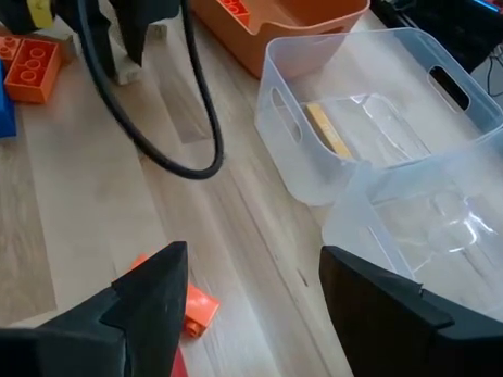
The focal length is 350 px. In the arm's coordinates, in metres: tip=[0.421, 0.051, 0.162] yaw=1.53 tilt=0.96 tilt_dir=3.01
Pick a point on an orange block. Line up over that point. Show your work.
Orange block: at (196, 304)
Where the gripper would land: (207, 356)
Gap right in the picture: about -0.012 m
Gap up in the picture: about 0.026 m
Picture right, in the arm's axes = (cos(yaw), sin(yaw)) = (cos(1.53), sin(1.53)) = (0.041, 0.999)
Picture up, in the arm's axes = (-sin(yaw), cos(yaw)) = (-0.999, 0.041)
Move = gap right * picture right + gap up * picture up = -0.012 * (0.041, 0.999) + 0.026 * (-0.999, 0.041) = (-0.026, -0.011) m
New position = tip + move = (0.421, 0.051) + (-0.026, -0.011) = (0.395, 0.040) m
Length of the move = sqrt((-0.026)^2 + (-0.011)^2) = 0.028 m
Lined up already (within 0.02 m)? 0.028 >= 0.02, so no
